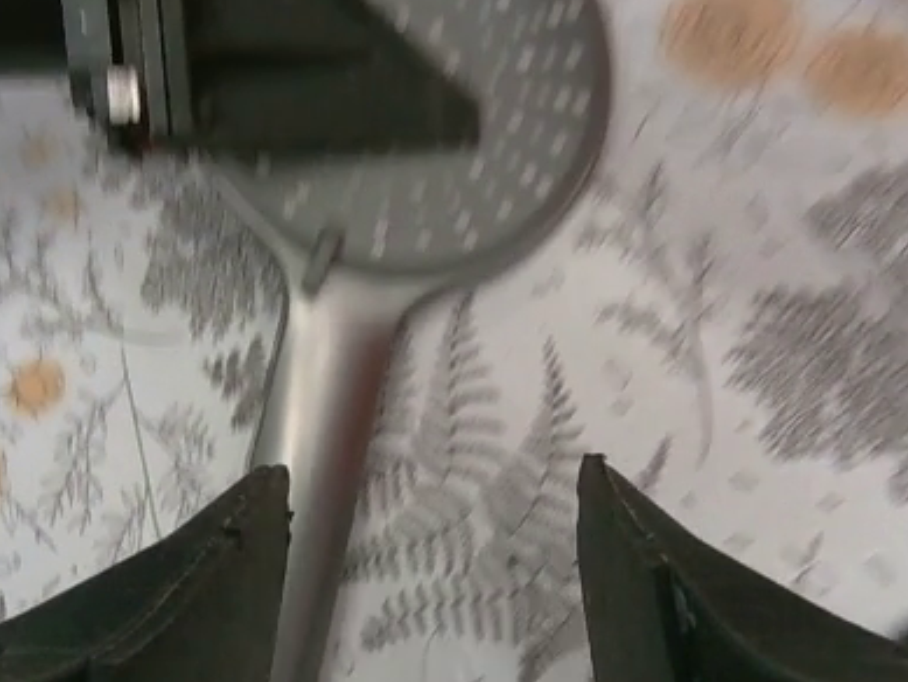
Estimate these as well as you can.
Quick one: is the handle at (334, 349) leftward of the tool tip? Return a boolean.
True
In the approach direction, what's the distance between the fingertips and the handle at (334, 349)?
Roughly 3.4 in.
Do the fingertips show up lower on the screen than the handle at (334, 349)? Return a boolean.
True.
